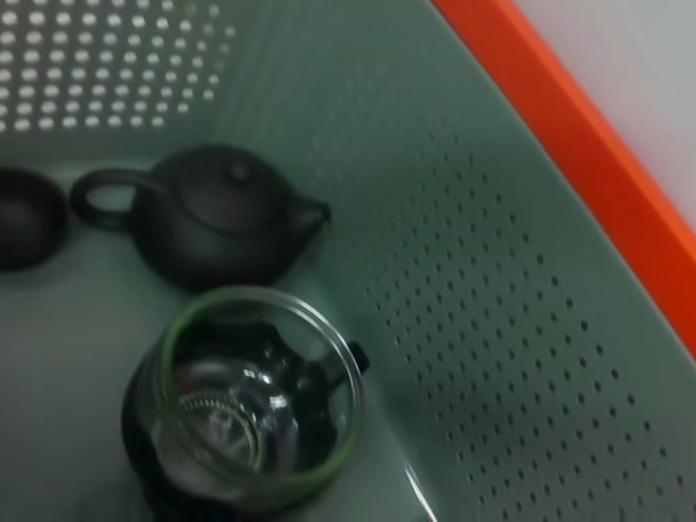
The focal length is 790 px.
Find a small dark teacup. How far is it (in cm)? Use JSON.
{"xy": [21, 218], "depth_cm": 34.9}
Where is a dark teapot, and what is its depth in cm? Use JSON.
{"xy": [208, 215], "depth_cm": 35.8}
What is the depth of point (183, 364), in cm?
29.2
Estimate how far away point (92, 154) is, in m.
0.385
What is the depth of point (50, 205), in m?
0.352
